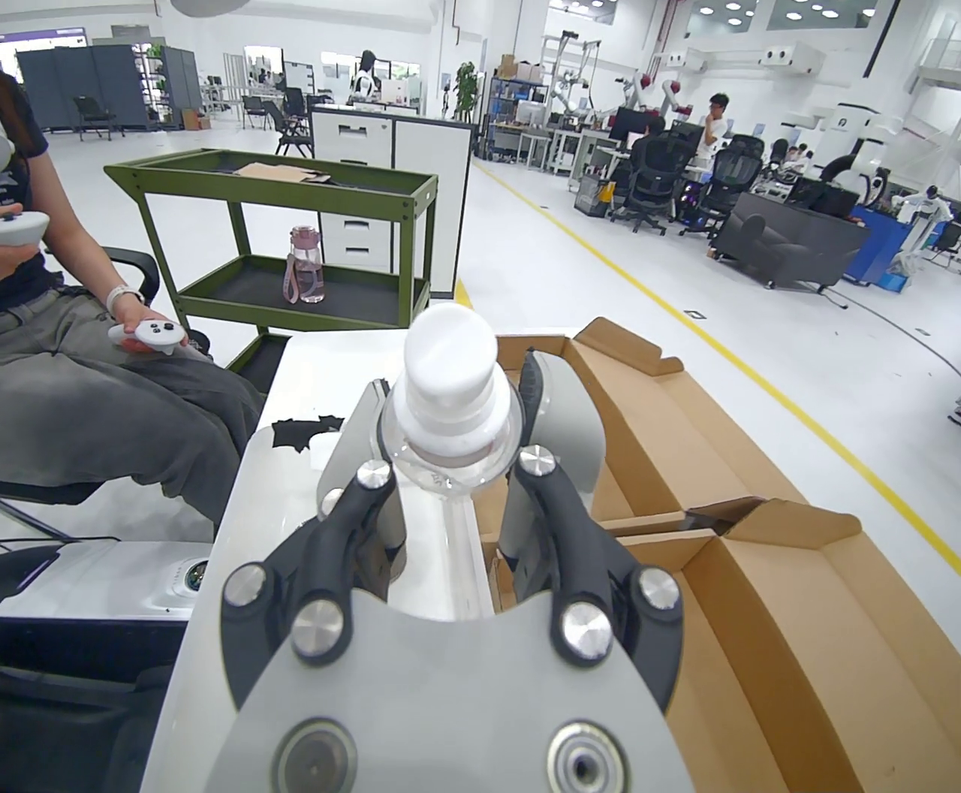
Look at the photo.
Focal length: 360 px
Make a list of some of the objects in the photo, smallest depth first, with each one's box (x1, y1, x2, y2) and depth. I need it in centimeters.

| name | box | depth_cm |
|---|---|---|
| cardboard box | [474, 318, 804, 562] | 41.7 |
| pink water bottle | [283, 226, 325, 303] | 107.9 |
| green utility cart | [104, 149, 438, 393] | 111.4 |
| black office chair | [679, 147, 763, 239] | 359.5 |
| black office chair | [610, 134, 696, 237] | 389.3 |
| black office chair | [284, 87, 307, 120] | 507.5 |
| cardboard box | [182, 110, 210, 131] | 549.3 |
| cardboard box | [496, 54, 518, 79] | 586.2 |
| green potted plant | [455, 62, 478, 122] | 588.5 |

